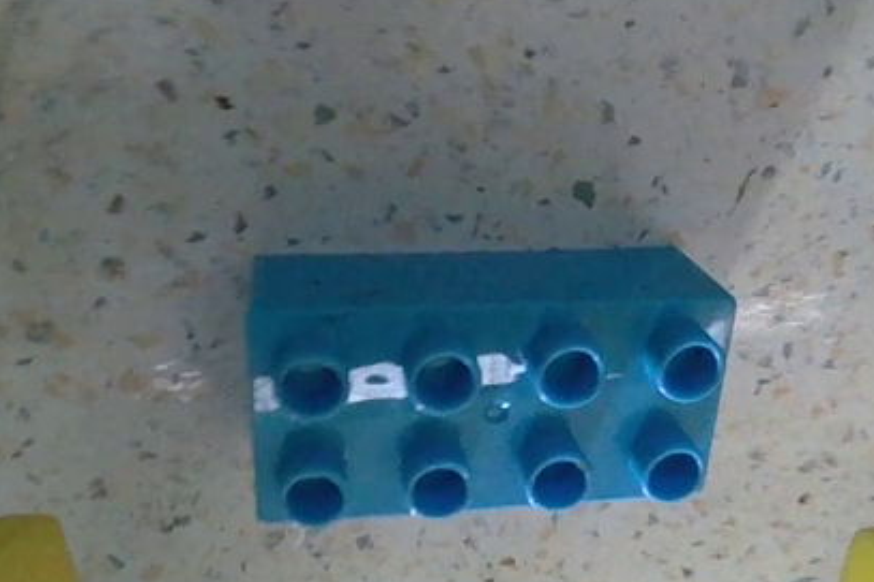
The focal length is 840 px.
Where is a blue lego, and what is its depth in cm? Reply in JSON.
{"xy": [430, 385], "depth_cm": 10.5}
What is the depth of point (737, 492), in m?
0.147
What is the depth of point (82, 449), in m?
0.124
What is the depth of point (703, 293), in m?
0.111
